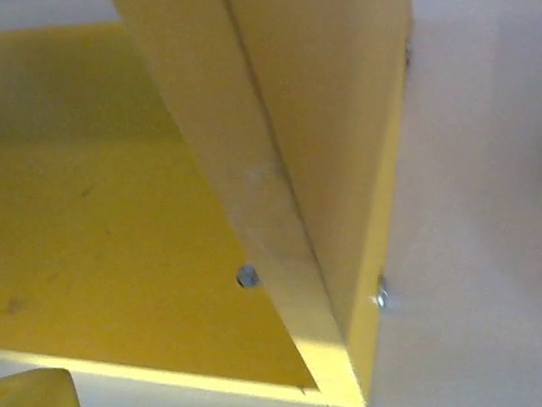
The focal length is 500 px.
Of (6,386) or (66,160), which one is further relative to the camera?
(66,160)

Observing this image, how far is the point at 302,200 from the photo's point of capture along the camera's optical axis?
0.07 meters

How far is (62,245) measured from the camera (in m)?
0.20

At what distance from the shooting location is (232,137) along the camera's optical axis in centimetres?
6.1

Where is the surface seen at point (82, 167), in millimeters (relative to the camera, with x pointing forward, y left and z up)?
(228, 83, 16)

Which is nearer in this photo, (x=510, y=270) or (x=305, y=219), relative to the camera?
(x=305, y=219)

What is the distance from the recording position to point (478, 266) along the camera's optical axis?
158 millimetres

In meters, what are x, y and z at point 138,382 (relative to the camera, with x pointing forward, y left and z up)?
(0.164, 0.043, -0.058)

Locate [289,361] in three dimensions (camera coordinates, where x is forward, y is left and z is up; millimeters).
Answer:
(144, -5, -46)

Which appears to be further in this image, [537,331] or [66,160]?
[66,160]

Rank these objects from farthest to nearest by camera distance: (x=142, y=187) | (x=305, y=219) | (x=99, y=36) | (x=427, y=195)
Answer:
(x=99, y=36) → (x=142, y=187) → (x=427, y=195) → (x=305, y=219)

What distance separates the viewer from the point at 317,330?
103mm

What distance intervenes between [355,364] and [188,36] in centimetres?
9.2

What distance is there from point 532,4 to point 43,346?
260 mm

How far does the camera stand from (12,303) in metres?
0.19

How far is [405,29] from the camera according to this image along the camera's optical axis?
216mm

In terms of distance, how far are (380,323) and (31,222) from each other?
0.15 metres

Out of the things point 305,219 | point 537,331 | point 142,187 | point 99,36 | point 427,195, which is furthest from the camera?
point 99,36

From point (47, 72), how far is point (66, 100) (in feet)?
0.12

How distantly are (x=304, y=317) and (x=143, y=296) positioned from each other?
0.301 ft

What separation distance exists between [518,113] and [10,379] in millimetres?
192

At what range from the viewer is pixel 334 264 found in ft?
0.31

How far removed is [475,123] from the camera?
0.647ft
